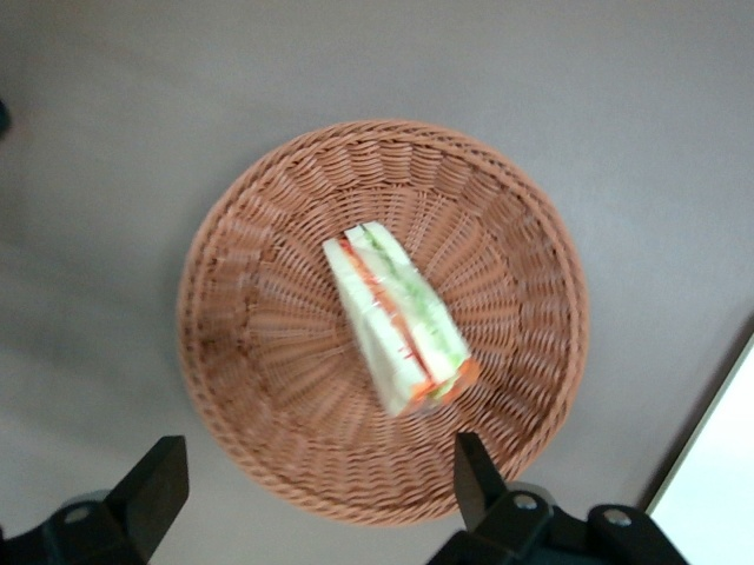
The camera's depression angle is 83 deg.
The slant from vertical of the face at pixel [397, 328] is 38 deg.
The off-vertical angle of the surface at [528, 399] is 33 deg.
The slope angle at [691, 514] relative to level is 1 deg.
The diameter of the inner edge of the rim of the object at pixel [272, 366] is 273 millimeters.
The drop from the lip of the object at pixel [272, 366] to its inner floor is 42 millimeters.
